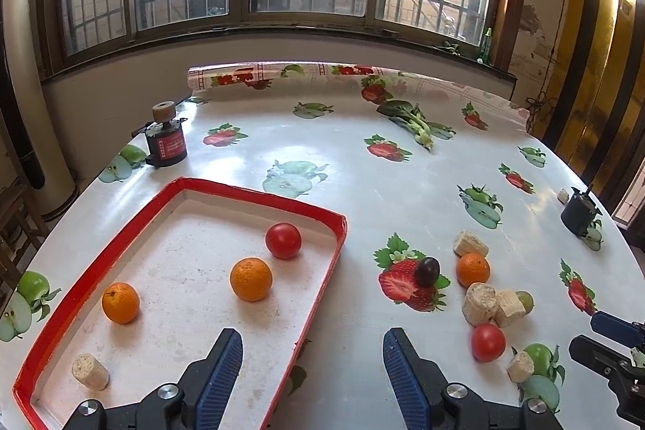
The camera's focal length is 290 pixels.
Prompt: Along the image's horizontal, which way should someone push the red tomato at <283, 237> to move it toward the cork lid, left or right?
Response: Left.

Prompt: Coming at the cork lid from the same side as the red tomato at <283, 237>: is that the right or left in the camera image?
Response: Right.

Prompt: If the image were displayed upside down on a monitor, which of the orange at <251, 277> or the cork lid would a viewer see further down the screen?
Response: The cork lid.

